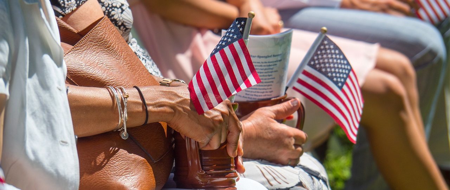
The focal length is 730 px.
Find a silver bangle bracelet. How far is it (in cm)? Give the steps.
Position in the image: (124, 111)
Edges: (122, 87), (124, 139)
Size in the image = sqrt((124 - 122)^2 + (139 - 87)^2) = 52 px
True size: about 7.3 cm
Distance from the camera = focal length * true size / size in the image = 730 * 7.3 / 52 = 102.5 cm
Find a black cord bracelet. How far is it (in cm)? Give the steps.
Position in the image: (144, 103)
Edges: (136, 86), (146, 123)
Size in the image = sqrt((146 - 136)^2 + (123 - 86)^2) = 38 px
True size: about 5.5 cm
Distance from the camera = focal length * true size / size in the image = 730 * 5.5 / 38 = 105.7 cm
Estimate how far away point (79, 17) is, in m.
1.117
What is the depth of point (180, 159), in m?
1.115
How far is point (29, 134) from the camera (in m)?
0.926
